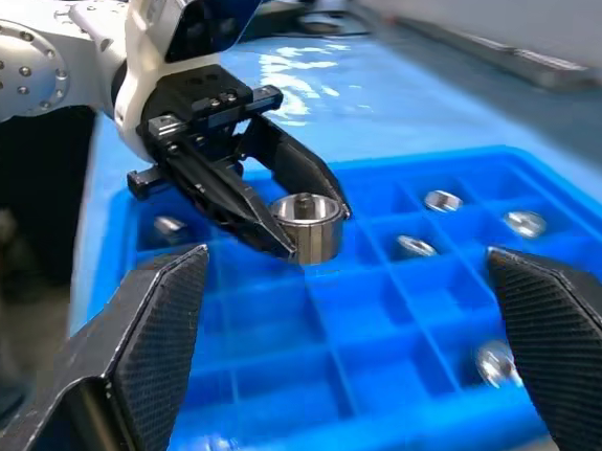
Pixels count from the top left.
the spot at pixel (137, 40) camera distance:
8 in.
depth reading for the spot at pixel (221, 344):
9 in.
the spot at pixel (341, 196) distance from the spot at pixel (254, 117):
3 in.
